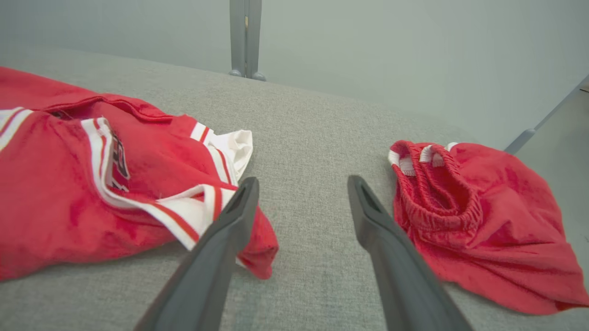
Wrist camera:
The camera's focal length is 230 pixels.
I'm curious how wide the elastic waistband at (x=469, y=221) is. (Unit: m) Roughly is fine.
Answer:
roughly 0.05 meters
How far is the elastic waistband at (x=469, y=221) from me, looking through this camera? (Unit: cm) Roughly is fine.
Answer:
The camera is 15 centimeters from the elastic waistband at (x=469, y=221).
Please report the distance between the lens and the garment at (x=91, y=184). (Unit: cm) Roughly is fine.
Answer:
The garment at (x=91, y=184) sits about 14 centimeters away.
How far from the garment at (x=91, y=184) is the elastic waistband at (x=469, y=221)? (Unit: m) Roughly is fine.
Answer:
I get 0.25 meters.
